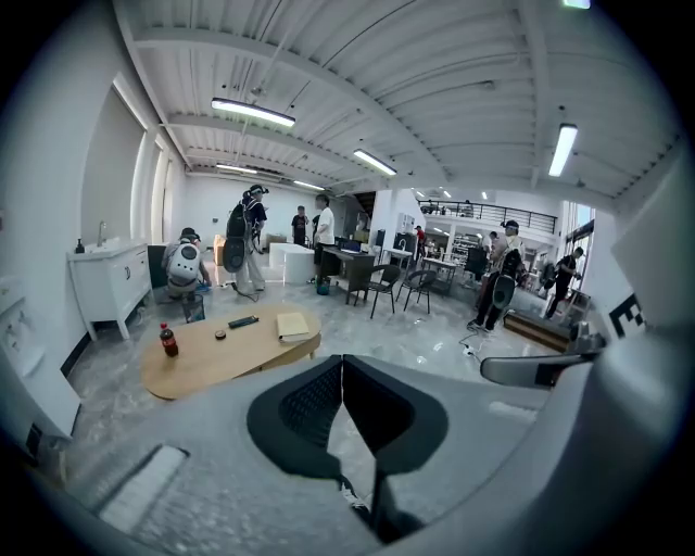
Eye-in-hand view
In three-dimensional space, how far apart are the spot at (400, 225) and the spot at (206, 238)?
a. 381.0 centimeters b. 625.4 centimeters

b. 625.4 centimeters

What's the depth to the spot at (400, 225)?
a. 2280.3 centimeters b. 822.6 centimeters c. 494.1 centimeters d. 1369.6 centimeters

c. 494.1 centimeters

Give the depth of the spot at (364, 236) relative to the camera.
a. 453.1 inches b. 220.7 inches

b. 220.7 inches

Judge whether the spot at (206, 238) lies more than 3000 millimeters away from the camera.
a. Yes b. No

a. Yes

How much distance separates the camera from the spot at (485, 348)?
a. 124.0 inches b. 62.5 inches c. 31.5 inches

b. 62.5 inches

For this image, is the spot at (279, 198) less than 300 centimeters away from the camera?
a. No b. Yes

a. No

